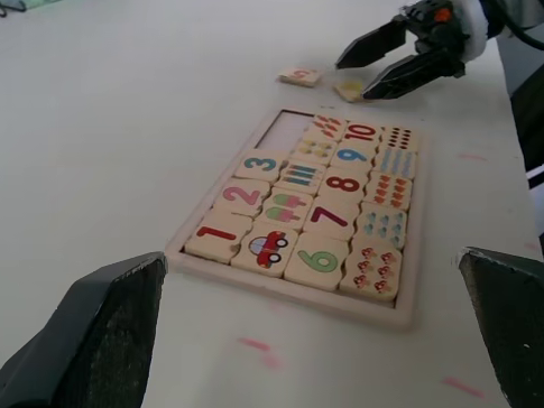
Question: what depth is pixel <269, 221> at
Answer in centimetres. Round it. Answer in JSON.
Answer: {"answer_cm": 25}

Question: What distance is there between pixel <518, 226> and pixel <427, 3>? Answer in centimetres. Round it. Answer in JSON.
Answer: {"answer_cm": 22}

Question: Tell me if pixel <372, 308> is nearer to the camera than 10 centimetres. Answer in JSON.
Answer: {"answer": false}

